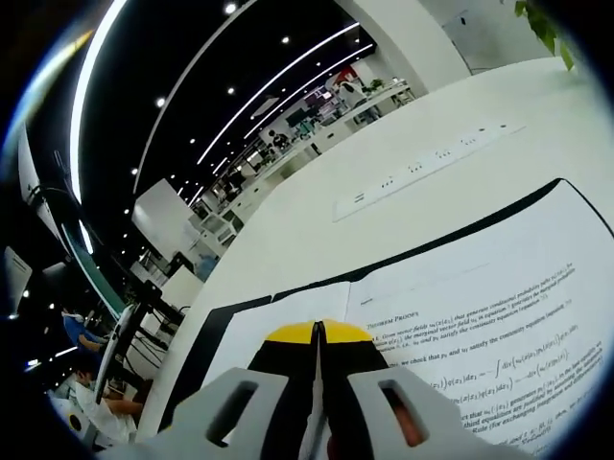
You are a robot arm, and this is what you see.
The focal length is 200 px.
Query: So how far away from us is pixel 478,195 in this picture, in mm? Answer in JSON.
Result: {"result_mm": 132}
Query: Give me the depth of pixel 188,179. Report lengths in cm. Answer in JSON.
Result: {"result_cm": 477.3}
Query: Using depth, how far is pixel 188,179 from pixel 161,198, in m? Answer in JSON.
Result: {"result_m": 1.403}
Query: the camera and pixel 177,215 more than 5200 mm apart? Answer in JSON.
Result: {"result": false}
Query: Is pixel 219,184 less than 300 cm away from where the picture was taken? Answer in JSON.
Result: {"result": false}
